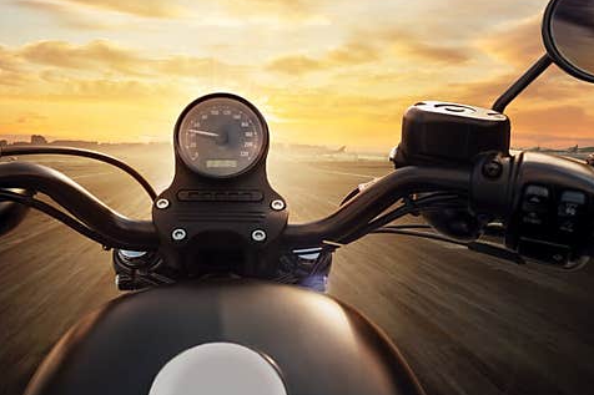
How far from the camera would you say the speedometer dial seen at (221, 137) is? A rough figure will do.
22 inches

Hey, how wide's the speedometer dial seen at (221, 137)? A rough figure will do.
3 inches

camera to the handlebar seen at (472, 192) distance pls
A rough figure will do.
20 inches

